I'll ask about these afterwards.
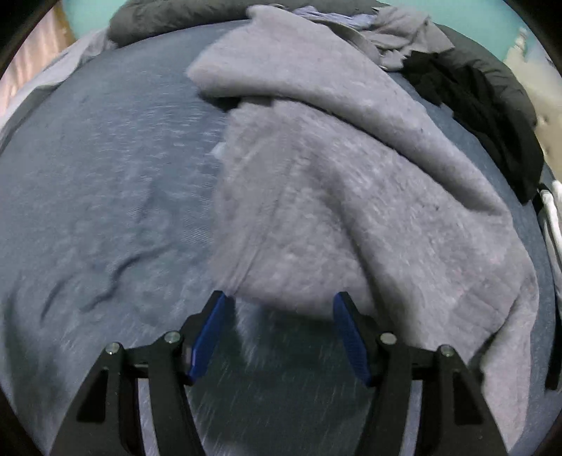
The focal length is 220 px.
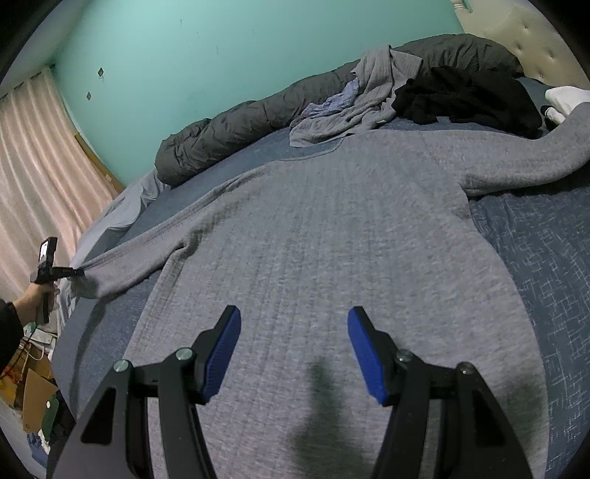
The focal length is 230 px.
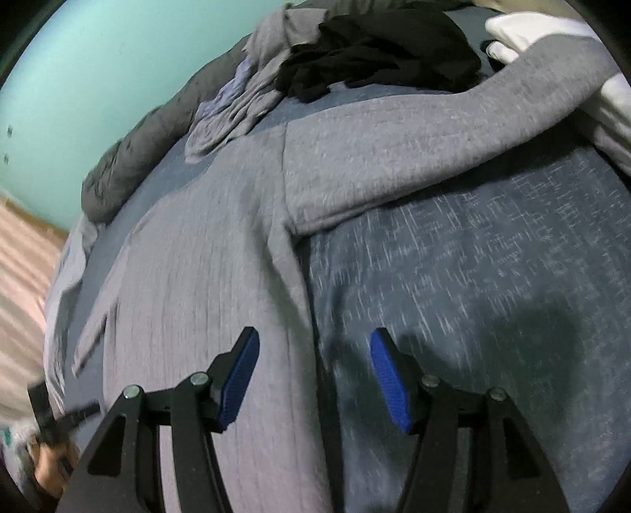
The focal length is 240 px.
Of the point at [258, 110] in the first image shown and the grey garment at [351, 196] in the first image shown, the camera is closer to the grey garment at [351, 196] in the first image shown.
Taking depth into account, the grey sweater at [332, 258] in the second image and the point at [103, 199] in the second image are 202.2 centimeters apart.
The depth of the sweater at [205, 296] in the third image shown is 24.7 centimeters.
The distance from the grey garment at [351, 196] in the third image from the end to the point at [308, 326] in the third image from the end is 8.0 centimeters.
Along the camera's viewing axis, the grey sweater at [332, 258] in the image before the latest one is 22.8 centimeters out.
